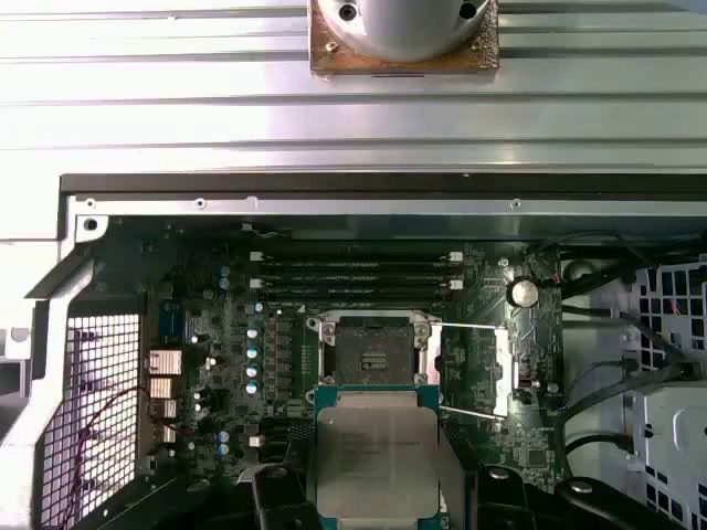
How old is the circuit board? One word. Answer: Unknown
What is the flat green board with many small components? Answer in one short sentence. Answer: It is a computer motherboard.
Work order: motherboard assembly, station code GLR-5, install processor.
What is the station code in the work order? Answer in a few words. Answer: Station code GLR-5
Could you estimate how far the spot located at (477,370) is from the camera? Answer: The camera depth at the spot located at (477,370) is 33.1 cm.
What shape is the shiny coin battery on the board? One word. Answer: Round
